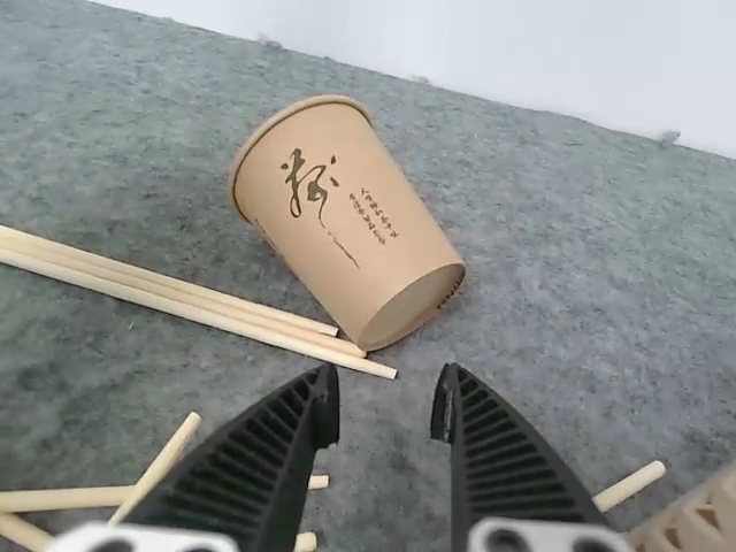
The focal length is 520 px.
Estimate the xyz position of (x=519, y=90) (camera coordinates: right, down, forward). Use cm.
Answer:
(10.7, -14.2, 39.5)

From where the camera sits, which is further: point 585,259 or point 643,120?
point 643,120

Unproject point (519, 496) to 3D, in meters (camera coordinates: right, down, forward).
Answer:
(0.023, 0.036, 0.087)

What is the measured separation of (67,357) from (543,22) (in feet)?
1.18

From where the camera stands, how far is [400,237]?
19.4 cm

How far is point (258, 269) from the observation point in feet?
0.80

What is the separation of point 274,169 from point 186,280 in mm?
71

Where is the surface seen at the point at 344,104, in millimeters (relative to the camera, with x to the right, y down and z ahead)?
(-14, -70, 210)

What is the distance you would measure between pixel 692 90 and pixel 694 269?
0.17 metres

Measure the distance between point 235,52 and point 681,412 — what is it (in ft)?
1.16

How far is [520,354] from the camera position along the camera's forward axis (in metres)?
0.23

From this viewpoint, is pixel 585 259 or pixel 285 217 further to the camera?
pixel 585 259

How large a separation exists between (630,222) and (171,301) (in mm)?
255

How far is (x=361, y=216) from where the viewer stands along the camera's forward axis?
195mm

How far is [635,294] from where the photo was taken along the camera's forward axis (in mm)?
267

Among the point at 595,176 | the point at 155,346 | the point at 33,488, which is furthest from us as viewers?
the point at 595,176

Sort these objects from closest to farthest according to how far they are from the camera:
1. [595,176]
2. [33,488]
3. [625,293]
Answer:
1. [33,488]
2. [625,293]
3. [595,176]

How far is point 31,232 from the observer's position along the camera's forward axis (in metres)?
0.23

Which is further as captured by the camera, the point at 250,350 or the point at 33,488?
the point at 250,350

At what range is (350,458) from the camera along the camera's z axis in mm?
189

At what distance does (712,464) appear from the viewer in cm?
21.3

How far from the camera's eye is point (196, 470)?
8.9 cm

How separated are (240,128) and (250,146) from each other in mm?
122
